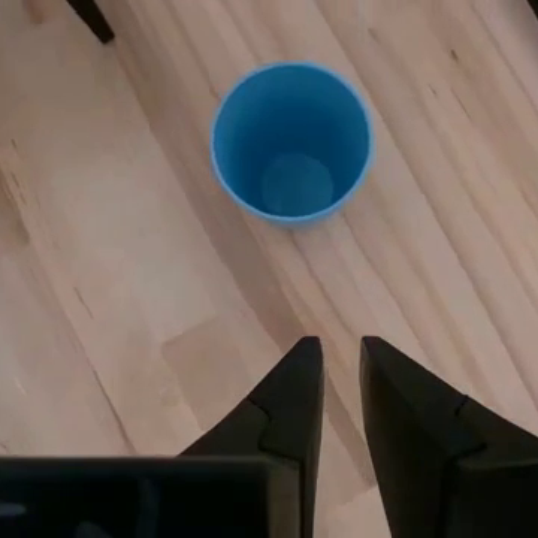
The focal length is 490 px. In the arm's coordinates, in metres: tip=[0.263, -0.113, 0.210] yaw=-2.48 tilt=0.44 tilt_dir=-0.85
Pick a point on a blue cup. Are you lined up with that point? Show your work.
Blue cup: pixel (290, 141)
Where the gripper would land: (326, 325)
Gap right in the image ≈ -0.024 m
Gap up in the image ≈ 0.121 m
Image right, in the arm's axes = (cos(yaw), sin(yaw)) = (cos(-2.48), sin(-2.48)) = (-0.789, -0.614)
Image up, in the arm's axes = (-sin(yaw), cos(yaw)) = (0.614, -0.789)
Move = gap right × image right + gap up × image up = -0.024 × (-0.789, -0.614) + 0.121 × (0.614, -0.789) = (0.093, -0.081) m
Target = tip + move = (0.263, -0.113) + (0.093, -0.081) = (0.356, -0.194) m
Distance to move = √(0.093² + (-0.081)²) = 0.123 m
Lined up (within 0.02 m)? 0.123 ≥ 0.02, so no
